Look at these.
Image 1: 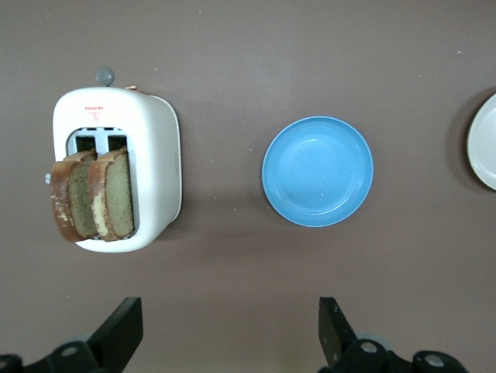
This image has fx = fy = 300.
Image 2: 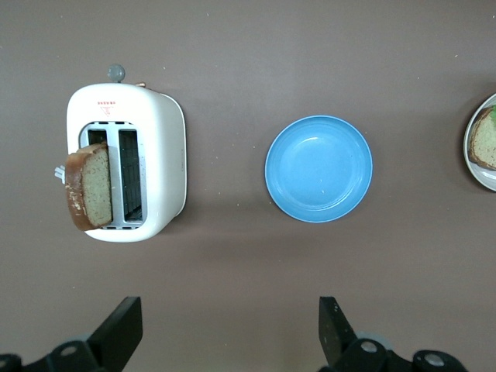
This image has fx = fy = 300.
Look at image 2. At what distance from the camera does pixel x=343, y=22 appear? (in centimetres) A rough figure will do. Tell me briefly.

The distance from the camera to pixel x=343, y=22 is 53 cm.

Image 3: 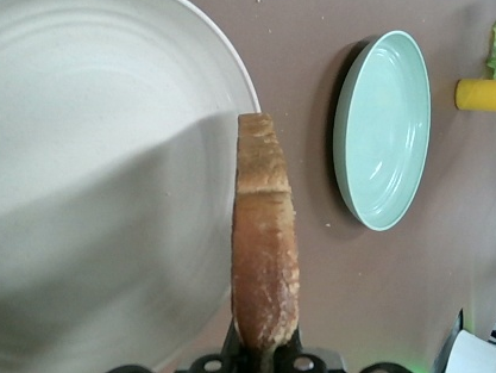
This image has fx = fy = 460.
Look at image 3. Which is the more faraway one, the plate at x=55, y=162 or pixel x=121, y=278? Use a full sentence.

Between the plate at x=55, y=162 and pixel x=121, y=278, the object deeper in the scene is pixel x=121, y=278.

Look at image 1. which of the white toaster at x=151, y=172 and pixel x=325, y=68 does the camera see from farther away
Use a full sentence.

Of the white toaster at x=151, y=172 and pixel x=325, y=68, the one farther from the camera is pixel x=325, y=68.

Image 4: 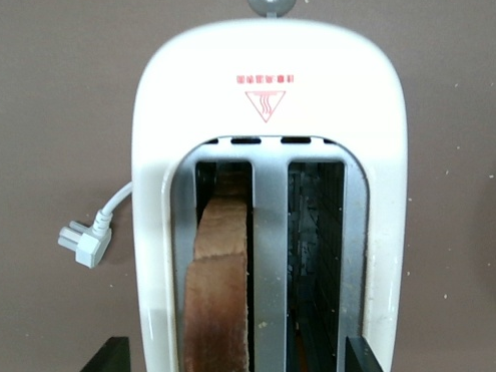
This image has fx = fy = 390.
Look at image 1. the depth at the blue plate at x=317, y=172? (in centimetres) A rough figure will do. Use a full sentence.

The camera's distance to the blue plate at x=317, y=172 comes out to 55 cm.

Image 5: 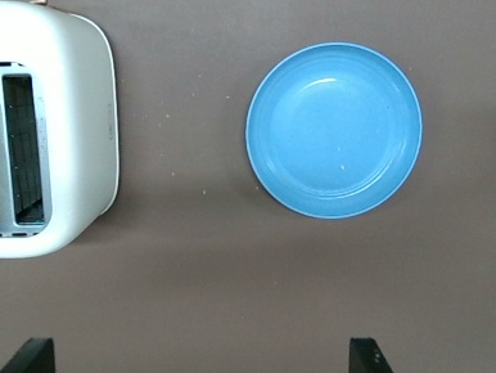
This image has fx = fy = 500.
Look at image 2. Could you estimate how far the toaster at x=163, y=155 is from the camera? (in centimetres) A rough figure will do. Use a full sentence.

The toaster at x=163, y=155 has a depth from the camera of 42 cm.

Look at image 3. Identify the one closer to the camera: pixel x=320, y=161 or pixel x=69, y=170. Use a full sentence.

Comparing how far pixel x=320, y=161 and pixel x=69, y=170 are from the camera, the nearer is pixel x=69, y=170.

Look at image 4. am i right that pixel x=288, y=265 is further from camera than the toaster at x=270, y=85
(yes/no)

yes

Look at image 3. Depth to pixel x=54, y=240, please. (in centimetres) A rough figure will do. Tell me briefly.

The camera is separated from pixel x=54, y=240 by 21 cm.

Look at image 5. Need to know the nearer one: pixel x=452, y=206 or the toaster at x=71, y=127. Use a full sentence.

Comparing how far pixel x=452, y=206 and the toaster at x=71, y=127 are from the camera, the nearer is the toaster at x=71, y=127.

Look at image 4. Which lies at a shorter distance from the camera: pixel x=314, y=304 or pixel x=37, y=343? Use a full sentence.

In the comparison between pixel x=314, y=304 and pixel x=37, y=343, the closer to the camera is pixel x=314, y=304.

